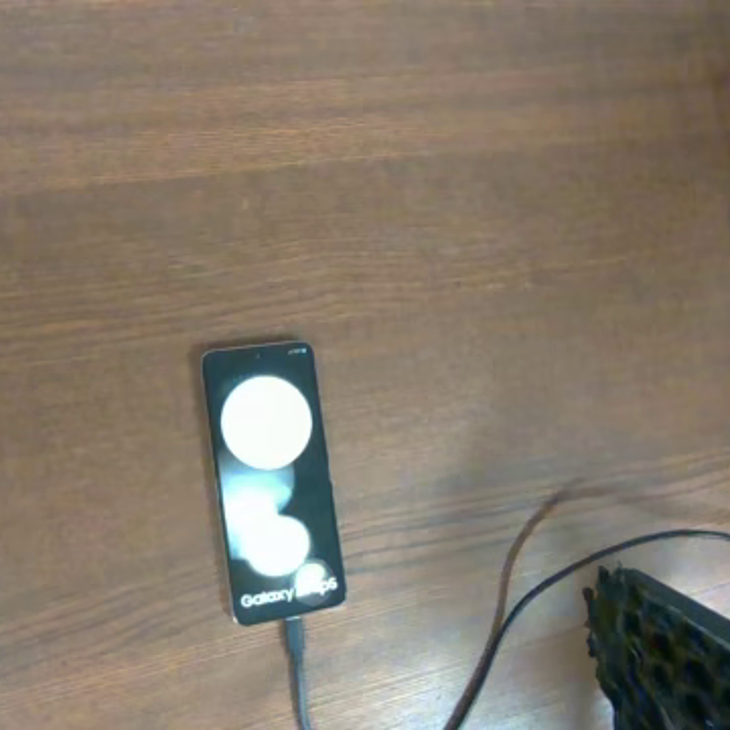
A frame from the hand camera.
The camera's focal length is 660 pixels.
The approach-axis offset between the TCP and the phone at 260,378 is 29 cm.
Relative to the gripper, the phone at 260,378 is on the left.
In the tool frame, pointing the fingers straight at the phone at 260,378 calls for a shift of 2 cm left and 11 cm down.
